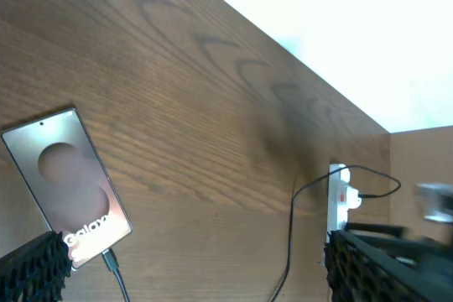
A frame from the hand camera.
Prompt: If a box is put right beside the white adapter located at (345, 200) on its right-hand side in the picture, is it horizontally closer to the phone located at (48, 143) than the white adapter located at (345, 200) is?
Response: no

Prompt: As the camera sees it, on which side, right or left, is the white adapter located at (345, 200) free to be touched without a sideways swipe also catching the phone located at (48, 143)?
Response: right

Prompt: In a depth map where nearer surfaces are rendered brighter, which of the phone located at (48, 143) or the white adapter located at (345, 200) would appear darker?
Response: the white adapter

